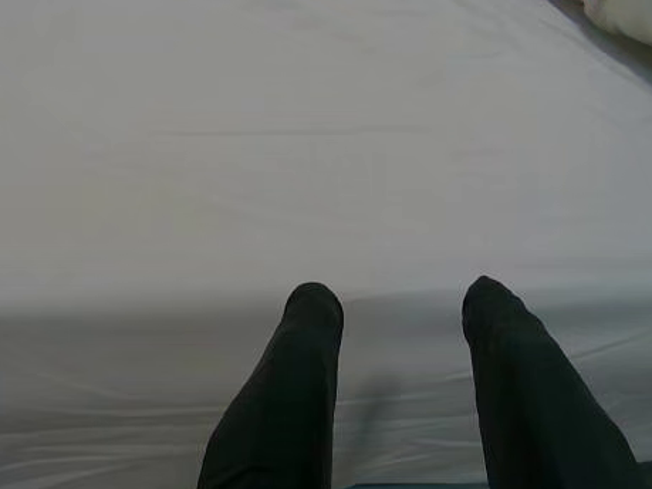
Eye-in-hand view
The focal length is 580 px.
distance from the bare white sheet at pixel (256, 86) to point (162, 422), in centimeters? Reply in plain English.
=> The distance of the bare white sheet at pixel (256, 86) from point (162, 422) is about 13.5 centimeters.
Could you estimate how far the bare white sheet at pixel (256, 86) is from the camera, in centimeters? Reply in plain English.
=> Looking through the camera, the bare white sheet at pixel (256, 86) is about 23.8 centimeters away.
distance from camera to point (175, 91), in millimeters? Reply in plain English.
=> Point (175, 91) appears at a camera distance of 230 millimeters.
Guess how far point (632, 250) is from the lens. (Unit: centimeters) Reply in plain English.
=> The range from the camera to point (632, 250) is 22.8 centimeters.
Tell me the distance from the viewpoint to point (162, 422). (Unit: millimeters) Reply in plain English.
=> The estimated depth of point (162, 422) from the camera is 222 millimeters.
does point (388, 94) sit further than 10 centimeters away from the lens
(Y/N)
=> Y.
